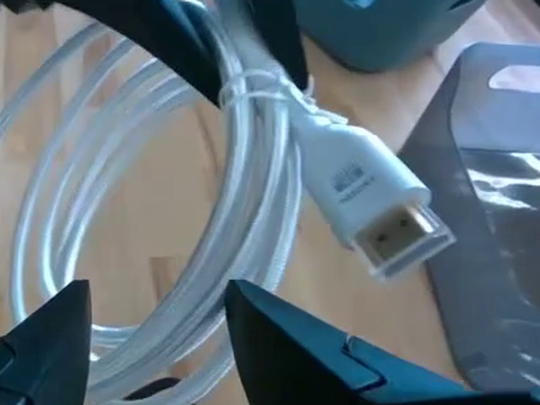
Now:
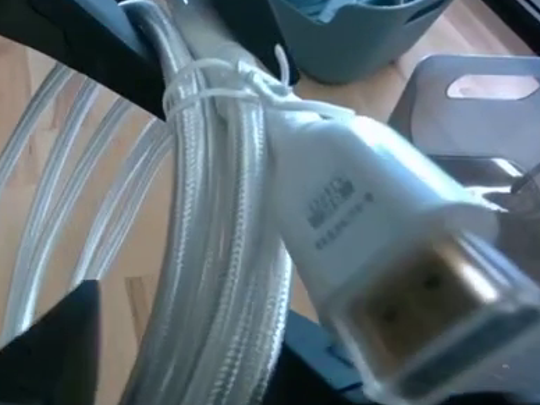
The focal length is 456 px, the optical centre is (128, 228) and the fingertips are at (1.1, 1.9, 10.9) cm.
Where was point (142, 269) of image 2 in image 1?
[167, 248]
